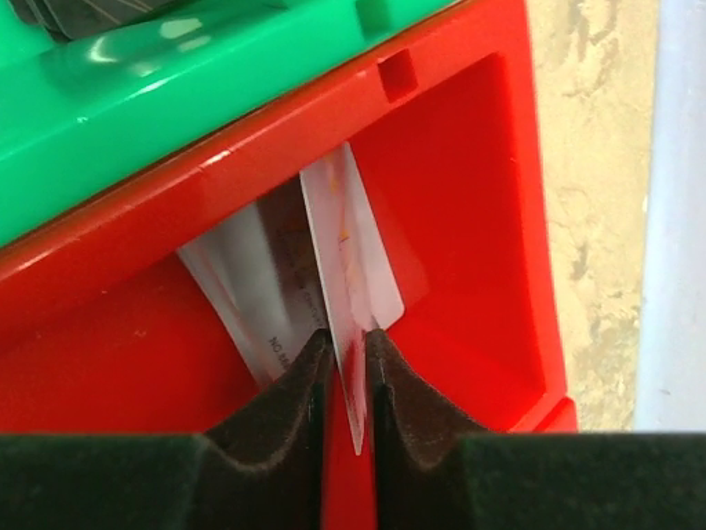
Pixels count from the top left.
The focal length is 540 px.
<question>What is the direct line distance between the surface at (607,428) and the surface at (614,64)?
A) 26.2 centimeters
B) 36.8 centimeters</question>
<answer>A) 26.2 centimeters</answer>
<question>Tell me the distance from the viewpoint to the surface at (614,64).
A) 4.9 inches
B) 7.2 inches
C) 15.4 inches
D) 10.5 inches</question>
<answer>D) 10.5 inches</answer>
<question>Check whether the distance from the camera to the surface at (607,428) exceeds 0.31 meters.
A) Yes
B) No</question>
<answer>A) Yes</answer>
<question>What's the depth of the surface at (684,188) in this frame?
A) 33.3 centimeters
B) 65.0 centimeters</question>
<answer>A) 33.3 centimeters</answer>
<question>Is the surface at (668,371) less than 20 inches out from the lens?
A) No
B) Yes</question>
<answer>B) Yes</answer>
